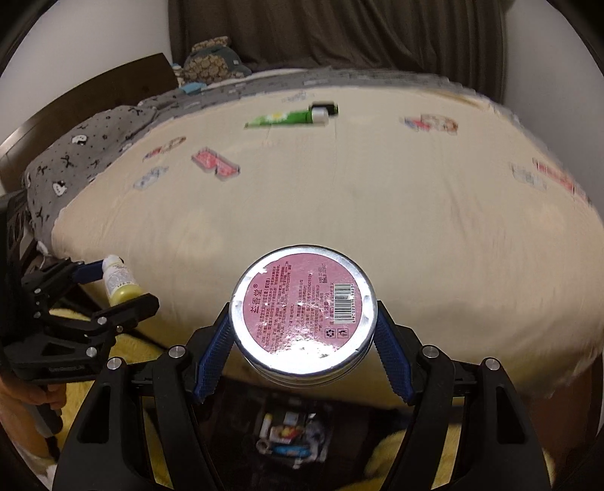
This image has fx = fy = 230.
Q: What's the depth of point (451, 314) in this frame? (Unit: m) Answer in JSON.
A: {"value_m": 0.131}
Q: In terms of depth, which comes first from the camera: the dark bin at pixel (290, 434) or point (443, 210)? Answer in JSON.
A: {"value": "point (443, 210)"}
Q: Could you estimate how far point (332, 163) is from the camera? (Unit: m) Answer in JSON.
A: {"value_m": 0.252}
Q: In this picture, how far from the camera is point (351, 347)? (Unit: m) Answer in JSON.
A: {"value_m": 0.081}
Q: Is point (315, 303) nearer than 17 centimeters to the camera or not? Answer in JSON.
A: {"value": true}
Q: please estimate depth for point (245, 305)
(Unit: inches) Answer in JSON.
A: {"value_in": 3.8}
